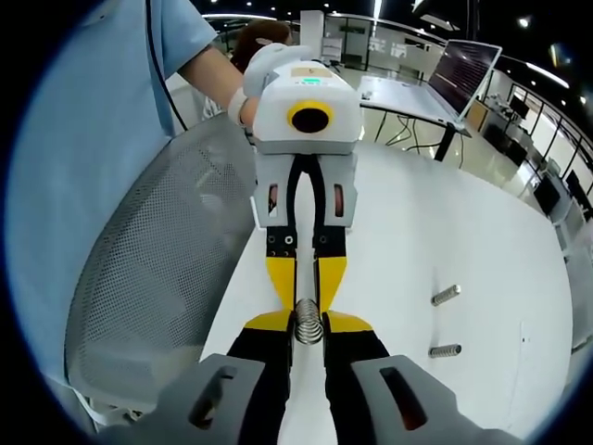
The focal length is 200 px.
**Question:** Does the spot at column 344, row 101 appear closer to the camera than the spot at column 170, row 310 in this picture?
**Answer:** yes

**Question:** How far from the spot at column 278, row 229 is the spot at column 252, row 247?
**Answer:** about 16.4cm

**Question:** Find the distance between the spot at column 171, row 333 and the spot at column 173, row 319.
**Answer:** about 2.1cm

**Question:** Estimate the camera's range to the spot at column 252, row 247.
**Answer:** about 28.7cm

**Question:** What is the depth value of the spot at column 278, row 229?
**Answer:** about 13.8cm

**Question:** For this image, determine the depth of the spot at column 189, row 277.
**Answer:** about 22.7cm

